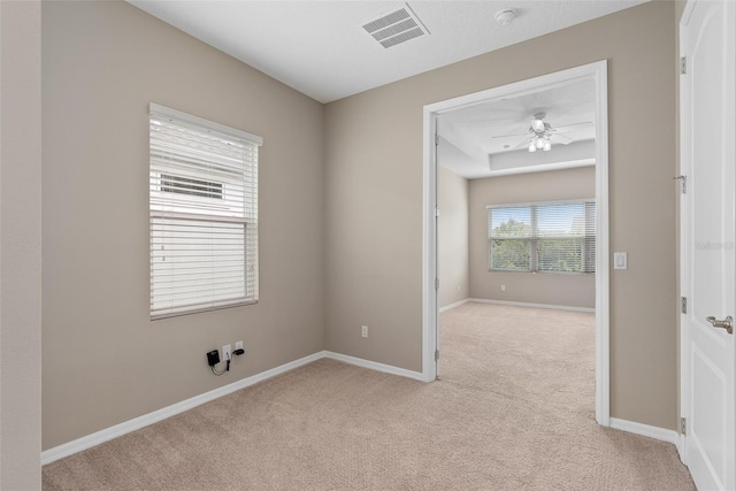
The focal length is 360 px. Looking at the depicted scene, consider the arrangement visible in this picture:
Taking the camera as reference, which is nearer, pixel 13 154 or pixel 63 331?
pixel 13 154

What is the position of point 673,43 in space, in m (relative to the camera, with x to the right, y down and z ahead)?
(1.87, -1.24, 2.19)

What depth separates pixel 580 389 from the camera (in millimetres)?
3023

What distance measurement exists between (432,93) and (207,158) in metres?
1.98

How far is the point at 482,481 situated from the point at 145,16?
11.5ft

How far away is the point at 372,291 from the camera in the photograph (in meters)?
3.56

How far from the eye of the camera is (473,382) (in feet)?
10.5

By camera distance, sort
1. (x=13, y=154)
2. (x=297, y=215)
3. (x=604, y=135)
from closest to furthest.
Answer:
(x=13, y=154), (x=604, y=135), (x=297, y=215)

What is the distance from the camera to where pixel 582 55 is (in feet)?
8.21

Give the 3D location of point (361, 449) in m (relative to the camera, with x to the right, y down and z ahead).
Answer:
(-0.04, 1.21, 2.13)

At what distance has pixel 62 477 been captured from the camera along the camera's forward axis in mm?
1854

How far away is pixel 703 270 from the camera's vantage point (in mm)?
1665

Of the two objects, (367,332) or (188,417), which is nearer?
(188,417)

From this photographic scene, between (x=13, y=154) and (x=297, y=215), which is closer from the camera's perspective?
(x=13, y=154)

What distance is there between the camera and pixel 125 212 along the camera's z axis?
7.63 ft

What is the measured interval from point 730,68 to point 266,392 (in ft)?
10.8

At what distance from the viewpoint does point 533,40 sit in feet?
8.82

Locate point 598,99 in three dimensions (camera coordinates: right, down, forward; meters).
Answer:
(1.57, -0.99, 2.43)

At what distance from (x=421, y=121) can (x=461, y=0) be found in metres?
1.05

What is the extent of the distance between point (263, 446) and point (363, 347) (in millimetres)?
1567

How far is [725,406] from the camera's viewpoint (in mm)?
1379

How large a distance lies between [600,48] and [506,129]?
2833mm

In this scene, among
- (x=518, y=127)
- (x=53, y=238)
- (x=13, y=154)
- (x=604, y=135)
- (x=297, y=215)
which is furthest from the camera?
(x=518, y=127)
